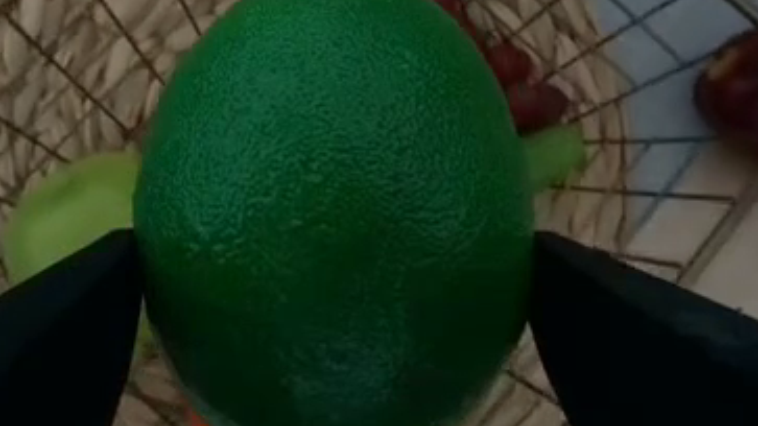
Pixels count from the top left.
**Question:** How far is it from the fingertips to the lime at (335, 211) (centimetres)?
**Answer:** Estimated at 2.5 centimetres.

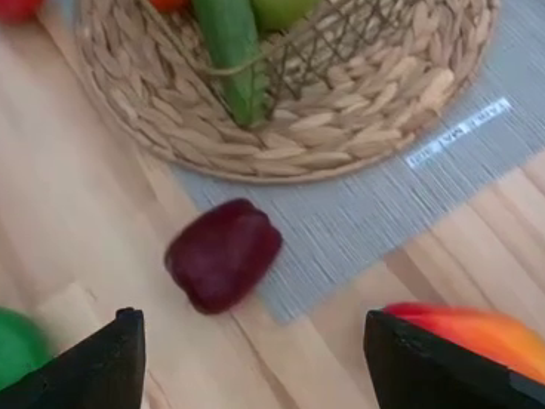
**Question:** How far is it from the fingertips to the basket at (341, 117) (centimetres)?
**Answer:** Estimated at 32.2 centimetres.

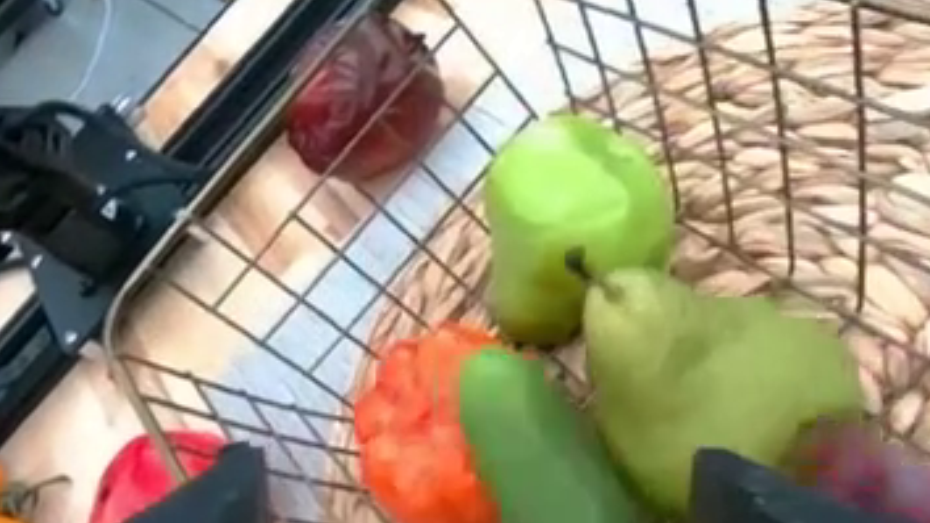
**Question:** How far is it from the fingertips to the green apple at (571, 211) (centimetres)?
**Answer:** Estimated at 21.0 centimetres.

